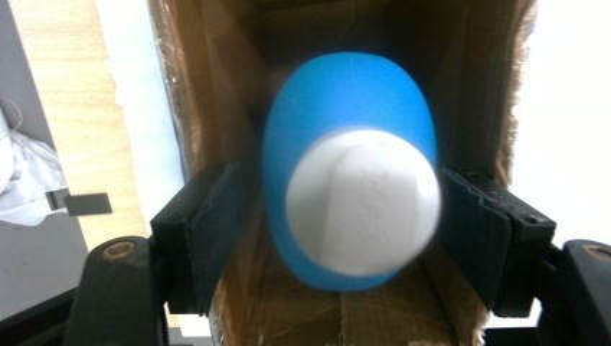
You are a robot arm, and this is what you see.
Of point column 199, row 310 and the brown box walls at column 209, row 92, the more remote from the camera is the brown box walls at column 209, row 92.
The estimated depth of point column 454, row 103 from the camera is 12 cm.
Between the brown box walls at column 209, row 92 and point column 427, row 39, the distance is 11 cm.
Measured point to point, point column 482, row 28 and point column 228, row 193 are 9 cm apart.
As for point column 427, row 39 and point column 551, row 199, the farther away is point column 551, row 199.
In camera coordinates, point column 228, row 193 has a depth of 8 cm.
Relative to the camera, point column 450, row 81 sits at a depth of 12 cm.
